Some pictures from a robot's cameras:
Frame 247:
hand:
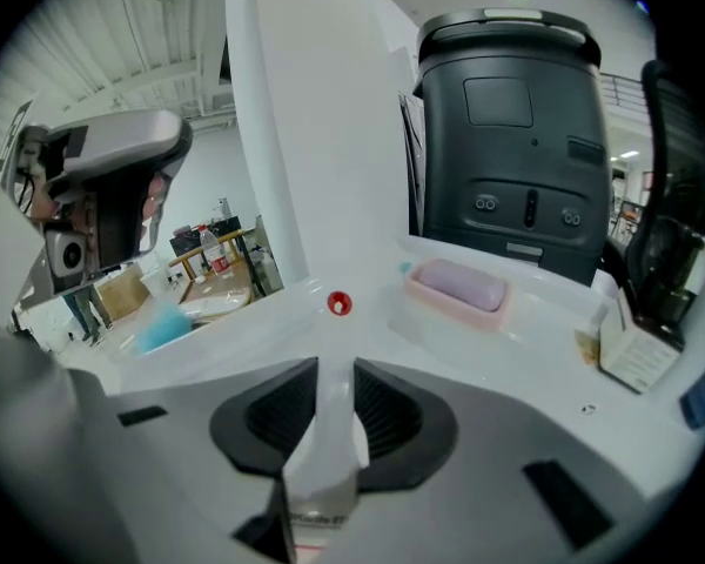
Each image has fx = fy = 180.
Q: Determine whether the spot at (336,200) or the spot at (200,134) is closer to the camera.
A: Pretty sure it's the spot at (336,200).
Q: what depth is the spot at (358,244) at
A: Maybe 0.287 metres.
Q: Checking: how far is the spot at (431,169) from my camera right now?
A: Somewhere near 0.427 metres.
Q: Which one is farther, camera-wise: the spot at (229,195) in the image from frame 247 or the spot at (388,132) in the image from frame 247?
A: The spot at (229,195) in the image from frame 247 is further away.
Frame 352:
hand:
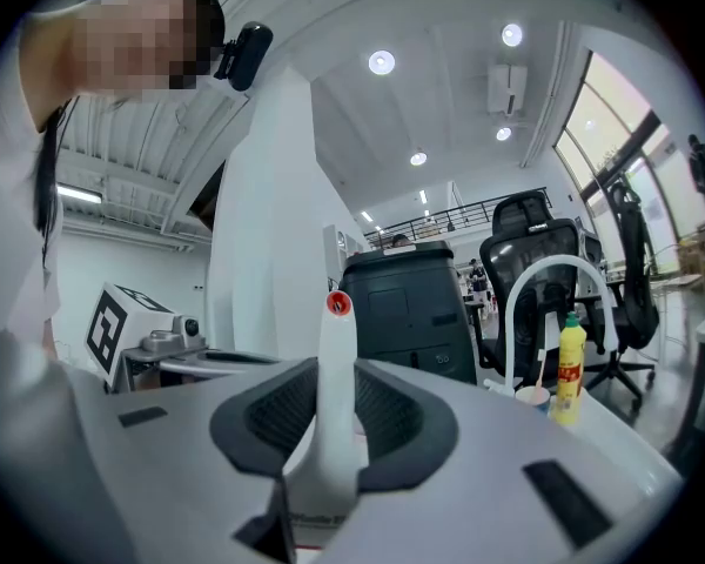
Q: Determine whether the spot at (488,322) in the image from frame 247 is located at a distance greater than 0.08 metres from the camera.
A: yes
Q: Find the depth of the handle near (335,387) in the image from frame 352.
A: Depth: 0.104 metres.
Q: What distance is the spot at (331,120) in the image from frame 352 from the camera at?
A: It's roughly 3.272 metres from the lens.
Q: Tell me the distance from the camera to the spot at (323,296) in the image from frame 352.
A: Roughly 0.575 metres from the viewpoint.
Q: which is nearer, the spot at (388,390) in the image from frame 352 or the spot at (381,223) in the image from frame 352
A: It looks like the spot at (388,390) in the image from frame 352 is nearer.
